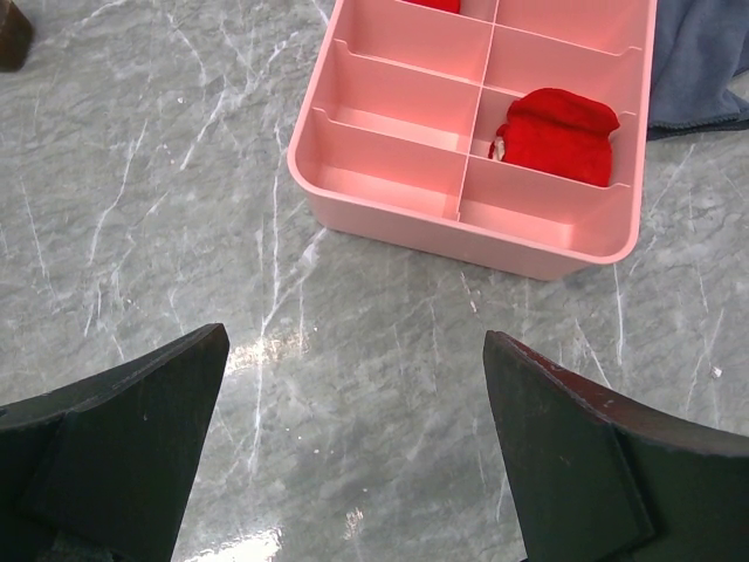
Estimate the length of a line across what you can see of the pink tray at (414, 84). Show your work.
True span ≈ 23.8 cm
Opposite edges: (300, 117), (644, 143)
Apparent span = sqrt((644 - 300)^2 + (143 - 117)^2) = 345 px
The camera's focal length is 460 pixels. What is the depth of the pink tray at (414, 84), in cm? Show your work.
Distance = focal length * true span / apparent span = 460 * 23.8 / 345 = 31.7 cm
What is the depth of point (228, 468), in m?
0.324
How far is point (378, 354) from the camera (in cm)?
35.2
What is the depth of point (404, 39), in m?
0.387
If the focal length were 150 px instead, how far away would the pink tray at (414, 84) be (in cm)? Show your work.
Distance = focal length * true span / apparent span = 150 * 23.8 / 345 = 10.3 cm
